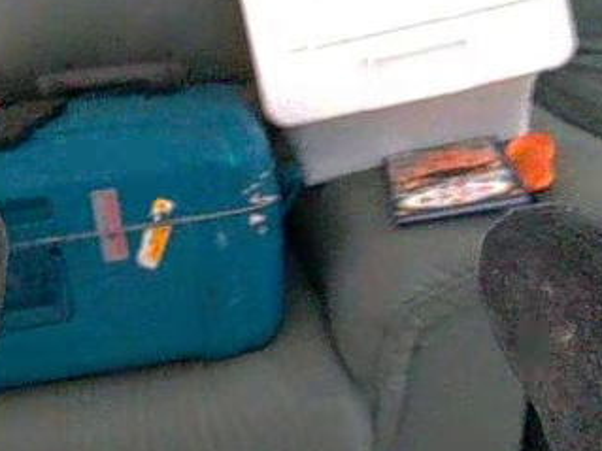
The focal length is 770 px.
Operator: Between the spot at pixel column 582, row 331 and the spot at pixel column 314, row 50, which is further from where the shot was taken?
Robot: the spot at pixel column 314, row 50
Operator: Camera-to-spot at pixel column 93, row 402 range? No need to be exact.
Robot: approximately 80 cm
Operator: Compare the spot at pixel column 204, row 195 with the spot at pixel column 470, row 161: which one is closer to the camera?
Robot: the spot at pixel column 204, row 195
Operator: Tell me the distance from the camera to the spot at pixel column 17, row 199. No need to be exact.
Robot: approximately 74 cm
